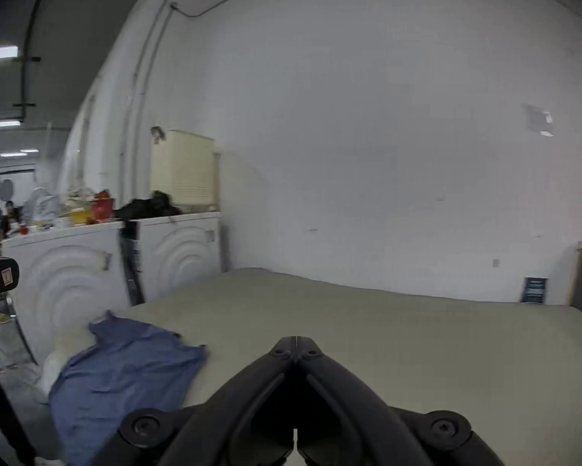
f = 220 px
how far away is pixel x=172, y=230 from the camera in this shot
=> Roughly 98.0 centimeters.
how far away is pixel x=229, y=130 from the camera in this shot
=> Roughly 139.2 centimeters.
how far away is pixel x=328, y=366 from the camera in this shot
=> Roughly 7.6 centimeters.
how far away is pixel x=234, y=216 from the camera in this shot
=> Roughly 143.6 centimeters.
